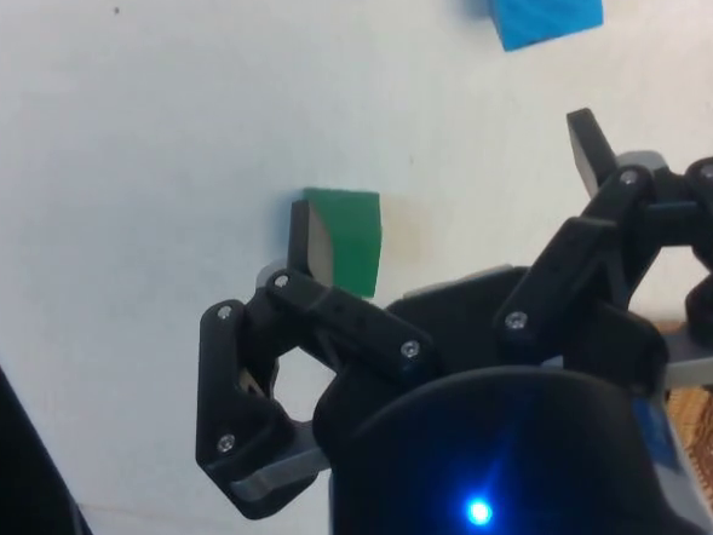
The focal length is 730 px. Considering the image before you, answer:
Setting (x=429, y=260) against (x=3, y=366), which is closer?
(x=429, y=260)

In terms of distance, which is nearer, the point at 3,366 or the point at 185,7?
the point at 185,7

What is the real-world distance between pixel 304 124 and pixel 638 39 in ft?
0.644

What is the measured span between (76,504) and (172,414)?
0.169 m

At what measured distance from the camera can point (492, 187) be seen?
0.479m

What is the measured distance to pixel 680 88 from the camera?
1.433 feet

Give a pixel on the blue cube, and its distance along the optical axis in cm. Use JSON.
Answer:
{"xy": [544, 7], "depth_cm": 35.5}

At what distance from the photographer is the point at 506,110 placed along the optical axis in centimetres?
44.5

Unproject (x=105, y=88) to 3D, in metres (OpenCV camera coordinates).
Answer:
(-0.148, -0.106, 0.439)

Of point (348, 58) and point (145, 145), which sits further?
point (145, 145)

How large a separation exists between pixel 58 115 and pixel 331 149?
16.6 cm

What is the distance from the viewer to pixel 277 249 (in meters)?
0.512

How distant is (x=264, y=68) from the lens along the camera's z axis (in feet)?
1.410

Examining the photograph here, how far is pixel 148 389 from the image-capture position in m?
0.598

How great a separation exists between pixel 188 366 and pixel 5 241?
16.2cm

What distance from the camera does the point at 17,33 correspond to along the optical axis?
419 mm

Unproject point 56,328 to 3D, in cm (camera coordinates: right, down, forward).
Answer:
(-22.7, 4.6, 55.8)

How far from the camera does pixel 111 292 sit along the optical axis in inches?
21.08
